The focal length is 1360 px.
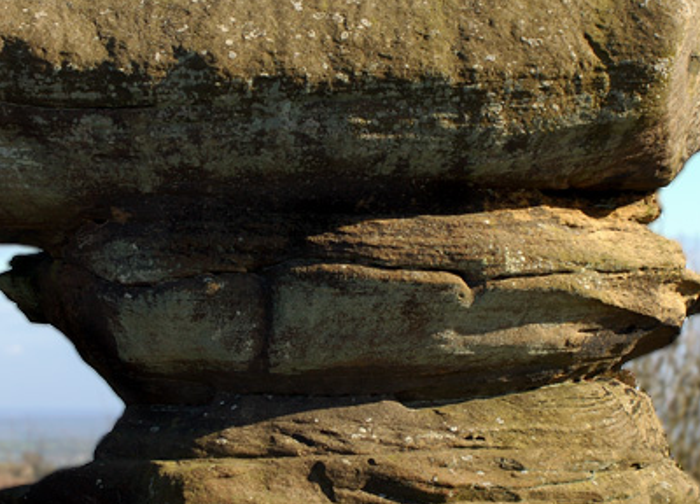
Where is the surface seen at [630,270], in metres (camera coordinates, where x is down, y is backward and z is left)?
(0.09, -7.14, -1.45)

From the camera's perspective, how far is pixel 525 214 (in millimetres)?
7049

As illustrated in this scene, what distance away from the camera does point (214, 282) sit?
677 centimetres

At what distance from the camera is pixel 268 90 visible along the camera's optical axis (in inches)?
254

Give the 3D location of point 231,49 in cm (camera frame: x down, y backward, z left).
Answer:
(-96, -640, 56)

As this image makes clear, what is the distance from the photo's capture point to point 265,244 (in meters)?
6.87

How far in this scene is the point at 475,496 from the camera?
666 cm

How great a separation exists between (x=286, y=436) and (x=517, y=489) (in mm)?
1158

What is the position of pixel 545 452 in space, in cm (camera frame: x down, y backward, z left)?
(100, -690, -98)

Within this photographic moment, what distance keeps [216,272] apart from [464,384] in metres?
1.39

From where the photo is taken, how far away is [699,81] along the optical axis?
7319 millimetres

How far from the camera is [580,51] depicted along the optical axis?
21.7ft

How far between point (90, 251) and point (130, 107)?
88cm

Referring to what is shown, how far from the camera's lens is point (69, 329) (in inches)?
300

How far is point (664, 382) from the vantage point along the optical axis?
21628 mm

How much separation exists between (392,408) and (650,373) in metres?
15.3

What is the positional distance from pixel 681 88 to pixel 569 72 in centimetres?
74

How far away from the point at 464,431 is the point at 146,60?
2.43 m
